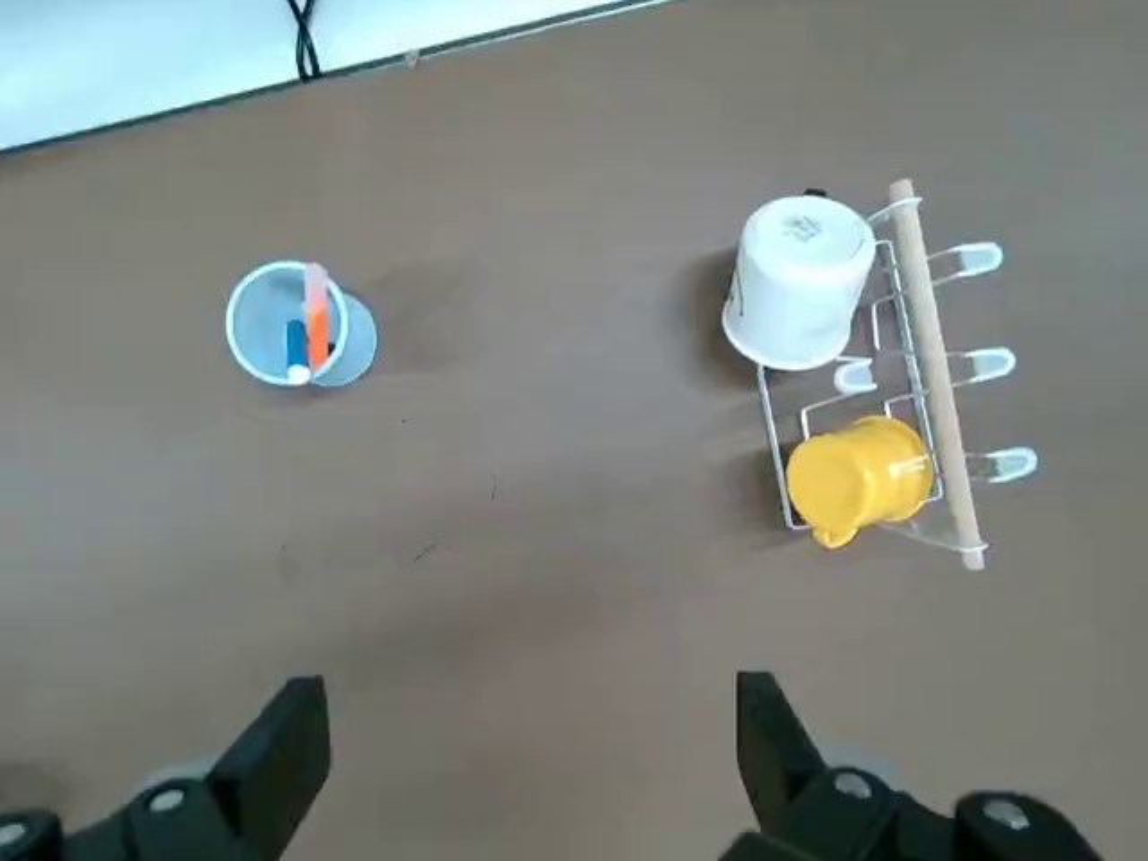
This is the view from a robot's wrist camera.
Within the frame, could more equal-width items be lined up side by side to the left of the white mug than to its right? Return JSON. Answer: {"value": "yes"}
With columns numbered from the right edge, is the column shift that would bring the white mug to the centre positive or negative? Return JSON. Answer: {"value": "positive"}
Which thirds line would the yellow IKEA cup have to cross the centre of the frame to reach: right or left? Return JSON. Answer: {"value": "left"}
